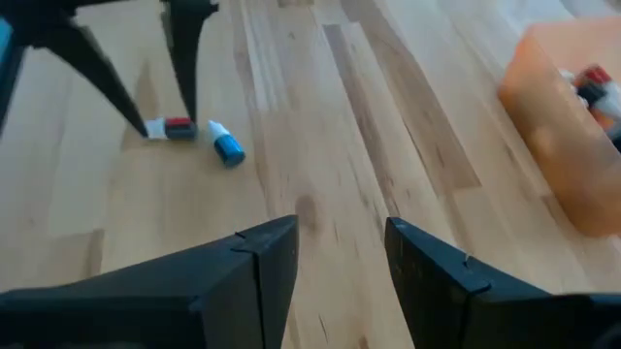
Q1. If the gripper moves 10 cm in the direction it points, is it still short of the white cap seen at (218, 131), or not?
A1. yes

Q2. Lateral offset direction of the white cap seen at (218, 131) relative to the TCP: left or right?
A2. left

